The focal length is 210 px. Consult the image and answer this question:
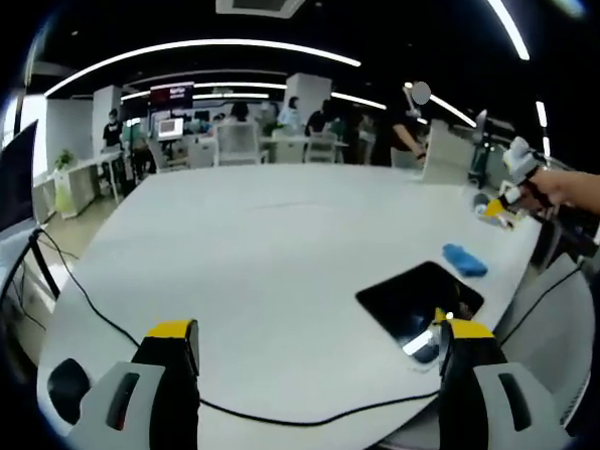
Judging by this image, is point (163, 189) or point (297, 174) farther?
point (297, 174)

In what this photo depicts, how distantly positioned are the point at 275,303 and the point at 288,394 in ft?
0.45

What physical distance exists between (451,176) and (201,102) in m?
3.38

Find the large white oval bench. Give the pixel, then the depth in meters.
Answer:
(253, 255), 0.392 meters

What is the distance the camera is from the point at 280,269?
0.36 meters

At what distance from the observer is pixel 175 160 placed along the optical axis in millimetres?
2524

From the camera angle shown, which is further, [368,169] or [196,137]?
[196,137]

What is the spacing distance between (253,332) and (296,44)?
150.86 inches

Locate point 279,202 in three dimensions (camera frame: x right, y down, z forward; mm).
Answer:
(-63, -67, 644)

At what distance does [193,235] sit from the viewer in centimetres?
43.9

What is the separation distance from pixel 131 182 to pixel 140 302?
3.35 meters

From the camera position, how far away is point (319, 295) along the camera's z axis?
0.31 m

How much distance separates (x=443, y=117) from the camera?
314.7cm

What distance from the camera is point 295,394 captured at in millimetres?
170

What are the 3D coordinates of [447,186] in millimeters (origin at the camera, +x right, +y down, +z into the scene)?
(1012, -270, 1205)

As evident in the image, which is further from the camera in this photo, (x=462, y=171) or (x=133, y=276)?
(x=462, y=171)

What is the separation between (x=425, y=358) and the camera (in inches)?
7.71

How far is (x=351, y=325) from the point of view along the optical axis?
0.847 feet
